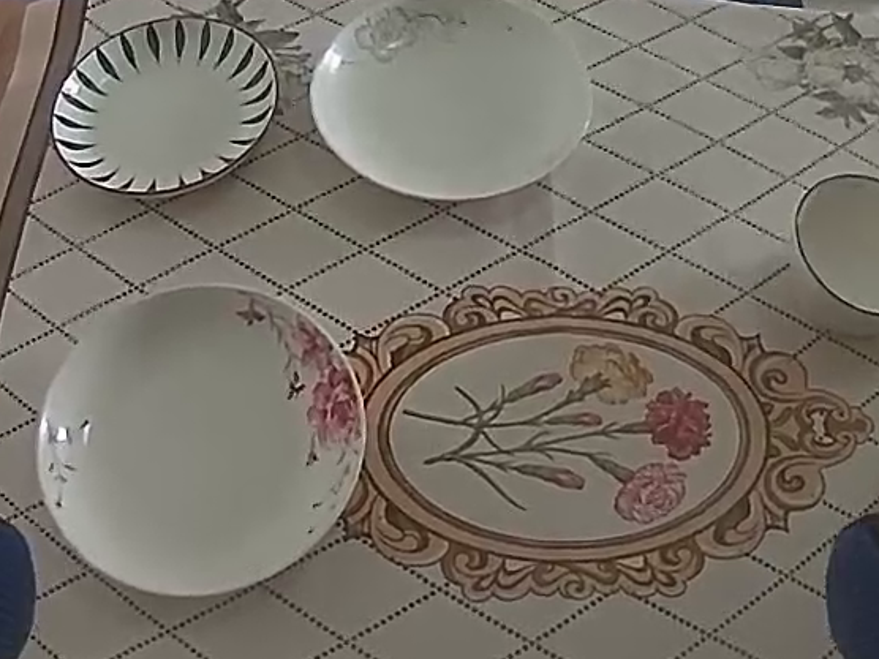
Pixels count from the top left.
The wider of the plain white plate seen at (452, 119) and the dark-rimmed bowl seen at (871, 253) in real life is the plain white plate.
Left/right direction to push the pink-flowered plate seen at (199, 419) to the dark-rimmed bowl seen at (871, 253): right.
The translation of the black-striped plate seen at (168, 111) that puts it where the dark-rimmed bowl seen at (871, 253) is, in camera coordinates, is 20.2 inches right, 4.3 inches down and 3.6 inches back.
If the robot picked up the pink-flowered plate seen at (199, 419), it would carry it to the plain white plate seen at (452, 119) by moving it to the right in the frame.
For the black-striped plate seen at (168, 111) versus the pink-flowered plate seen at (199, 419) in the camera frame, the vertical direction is up.
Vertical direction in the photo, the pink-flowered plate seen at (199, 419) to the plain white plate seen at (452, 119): up.
